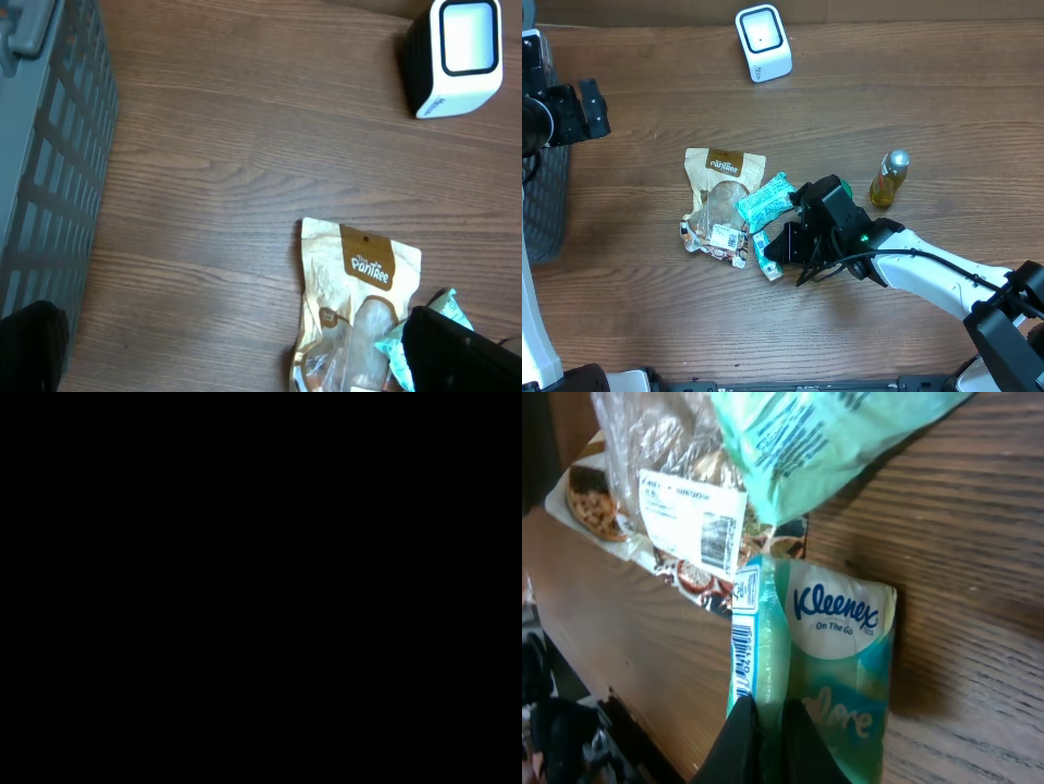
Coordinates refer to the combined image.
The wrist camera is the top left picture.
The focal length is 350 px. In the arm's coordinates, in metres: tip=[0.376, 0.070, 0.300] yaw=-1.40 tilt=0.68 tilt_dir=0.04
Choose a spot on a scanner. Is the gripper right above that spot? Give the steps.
Scanner: at (459, 54)
Spot straight below the gripper: (202, 287)
Gap right in the picture ≈ 0.285 m
Gap up in the picture ≈ 0.260 m
Picture right, in the arm's axes = (cos(yaw), sin(yaw)) = (cos(-1.40), sin(-1.40)) = (0.170, -0.985)
Picture up, in the arm's axes = (-sin(yaw), cos(yaw)) = (0.985, 0.170)
Move = gap right × picture right + gap up × picture up = 0.285 × (0.170, -0.985) + 0.260 × (0.985, 0.170) = (0.305, -0.237) m
Target = tip + move = (0.376, 0.070) + (0.305, -0.237) = (0.681, -0.167) m
Distance to move = √(0.305² + (-0.237)²) = 0.386 m
Lined up (within 0.02 m)? 0.386 ≥ 0.02, so no
